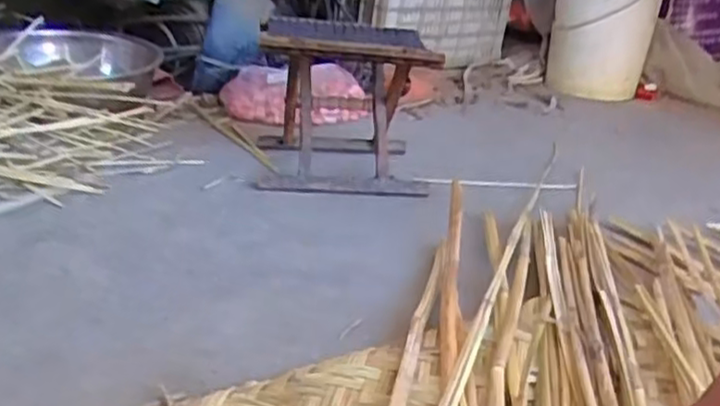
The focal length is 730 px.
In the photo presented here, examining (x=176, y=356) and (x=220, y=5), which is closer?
(x=176, y=356)

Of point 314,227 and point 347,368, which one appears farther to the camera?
point 314,227

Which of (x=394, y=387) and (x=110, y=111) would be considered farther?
(x=110, y=111)

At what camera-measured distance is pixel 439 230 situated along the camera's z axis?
4.062ft

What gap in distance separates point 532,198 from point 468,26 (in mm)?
648

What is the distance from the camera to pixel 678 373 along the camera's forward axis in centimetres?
78.0

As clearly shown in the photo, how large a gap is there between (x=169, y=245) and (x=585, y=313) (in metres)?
0.55

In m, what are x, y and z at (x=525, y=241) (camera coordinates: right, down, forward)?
(0.231, 0.054, 1.020)

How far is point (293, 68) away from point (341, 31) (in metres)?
0.10

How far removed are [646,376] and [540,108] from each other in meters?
1.00

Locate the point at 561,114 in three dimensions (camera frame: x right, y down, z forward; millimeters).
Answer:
(457, -200, 1665)

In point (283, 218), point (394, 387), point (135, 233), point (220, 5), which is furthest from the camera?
point (220, 5)

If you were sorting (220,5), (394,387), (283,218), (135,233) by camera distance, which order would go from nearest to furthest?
(394,387) → (135,233) → (283,218) → (220,5)

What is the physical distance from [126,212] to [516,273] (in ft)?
1.86

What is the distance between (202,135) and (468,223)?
0.60m

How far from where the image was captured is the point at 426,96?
5.547 feet

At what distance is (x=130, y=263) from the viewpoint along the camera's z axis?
0.96m

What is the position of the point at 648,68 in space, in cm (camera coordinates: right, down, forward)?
(67.0, -31.2, 171.0)

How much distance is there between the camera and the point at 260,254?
101.6 centimetres

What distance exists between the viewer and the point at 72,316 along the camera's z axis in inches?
32.01

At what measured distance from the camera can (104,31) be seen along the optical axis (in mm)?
1529

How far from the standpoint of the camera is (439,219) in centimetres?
123.3

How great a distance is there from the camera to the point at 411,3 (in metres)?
1.73
